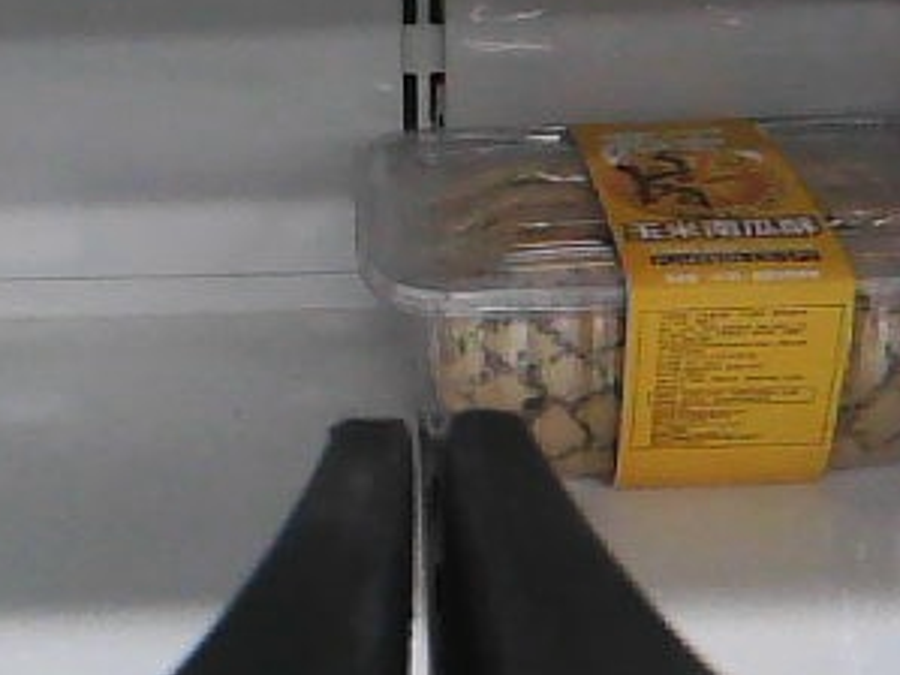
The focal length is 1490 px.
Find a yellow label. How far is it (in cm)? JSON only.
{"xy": [732, 254], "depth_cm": 48.7}
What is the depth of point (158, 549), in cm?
50.0
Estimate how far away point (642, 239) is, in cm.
49.8
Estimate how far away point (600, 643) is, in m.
0.083
